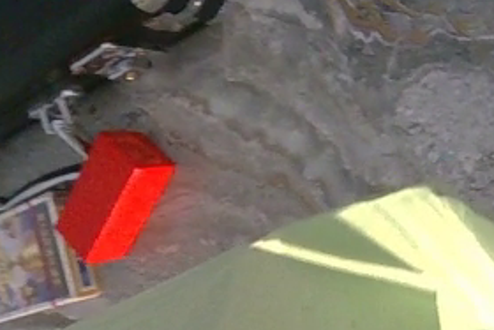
right or left: to end up in the horizontal centre of the frame, which way does the small red block at column 117, row 193 move?

Right.

Seen from the wrist camera, is moving the little printed packet toward the small red block at column 117, row 193 a move to the right or to the left?

Right.

Would the small red block at column 117, row 193 turn out too wide for fingers spreading to 10 cm? True or false?

False.

Tell me whether the small red block at column 117, row 193 needs to go down or up in the image to reach the little printed packet.

Down.

